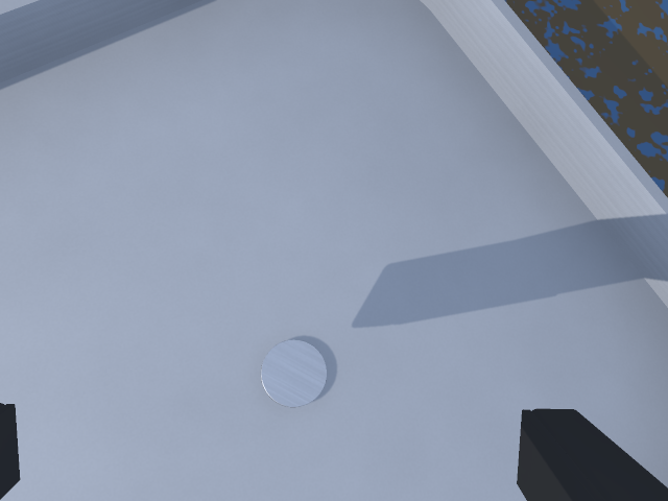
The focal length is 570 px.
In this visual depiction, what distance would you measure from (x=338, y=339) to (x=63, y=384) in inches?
3.18

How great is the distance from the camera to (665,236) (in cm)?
19.2

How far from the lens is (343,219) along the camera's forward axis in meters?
0.193

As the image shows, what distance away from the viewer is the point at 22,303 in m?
0.165

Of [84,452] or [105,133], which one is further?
[105,133]

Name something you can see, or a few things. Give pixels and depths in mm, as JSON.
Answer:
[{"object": "coin", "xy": [293, 373], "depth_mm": 172}, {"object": "tray", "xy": [319, 218], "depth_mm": 191}]

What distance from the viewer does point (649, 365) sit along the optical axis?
0.198m

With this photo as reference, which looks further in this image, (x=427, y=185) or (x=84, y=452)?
(x=427, y=185)

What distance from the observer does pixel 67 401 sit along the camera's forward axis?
159 millimetres

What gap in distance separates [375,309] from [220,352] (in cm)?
5.1

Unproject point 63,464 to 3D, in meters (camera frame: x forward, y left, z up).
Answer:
(0.154, 0.074, -0.058)

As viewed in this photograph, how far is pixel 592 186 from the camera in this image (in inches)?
8.13

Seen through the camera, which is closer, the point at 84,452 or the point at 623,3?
the point at 84,452

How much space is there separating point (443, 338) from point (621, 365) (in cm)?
6.6

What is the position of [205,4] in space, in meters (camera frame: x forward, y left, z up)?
(0.208, 0.047, 0.090)

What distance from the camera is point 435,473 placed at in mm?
173

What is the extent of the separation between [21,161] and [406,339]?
0.134 m

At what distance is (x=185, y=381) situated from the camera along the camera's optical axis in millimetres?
167
